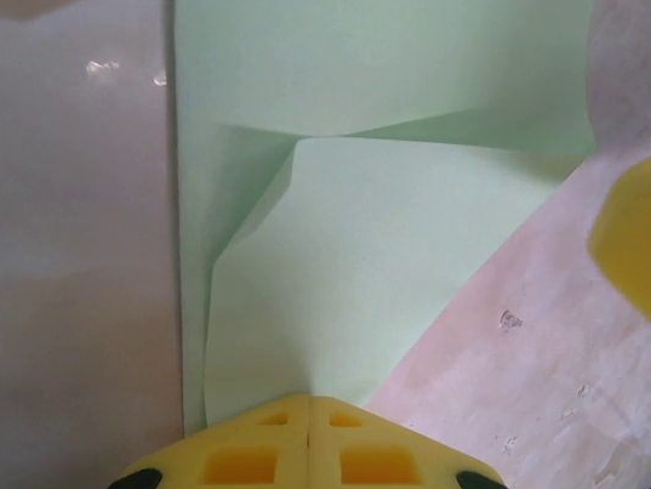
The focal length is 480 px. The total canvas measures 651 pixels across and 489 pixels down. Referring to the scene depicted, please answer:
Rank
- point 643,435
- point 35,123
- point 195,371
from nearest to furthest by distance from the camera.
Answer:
point 35,123, point 195,371, point 643,435

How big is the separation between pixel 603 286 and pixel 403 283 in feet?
0.332

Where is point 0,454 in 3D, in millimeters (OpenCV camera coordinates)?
(-44, 28, 62)

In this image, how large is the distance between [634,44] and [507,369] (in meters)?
0.093

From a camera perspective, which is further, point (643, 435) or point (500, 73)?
point (643, 435)

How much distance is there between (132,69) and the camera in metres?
0.056

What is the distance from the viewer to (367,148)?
8.3 cm

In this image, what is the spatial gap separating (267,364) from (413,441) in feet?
0.092

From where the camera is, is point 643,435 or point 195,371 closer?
point 195,371

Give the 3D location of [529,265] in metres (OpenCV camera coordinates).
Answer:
(0.054, 0.005, 0.129)

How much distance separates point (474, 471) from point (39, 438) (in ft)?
0.197

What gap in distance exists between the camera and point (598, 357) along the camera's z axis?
184mm

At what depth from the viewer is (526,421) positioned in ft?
0.538

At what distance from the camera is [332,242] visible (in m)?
0.085

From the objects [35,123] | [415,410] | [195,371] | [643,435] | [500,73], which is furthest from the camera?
[643,435]

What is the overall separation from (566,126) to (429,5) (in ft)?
0.186

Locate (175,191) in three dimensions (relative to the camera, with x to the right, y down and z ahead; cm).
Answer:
(-2.0, -0.7, 6.4)

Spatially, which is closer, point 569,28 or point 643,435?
point 569,28

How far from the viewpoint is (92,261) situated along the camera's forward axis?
0.199 feet

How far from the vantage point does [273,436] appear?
0.073 metres

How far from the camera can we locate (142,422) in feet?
0.240

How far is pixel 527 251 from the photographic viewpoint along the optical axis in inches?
4.96
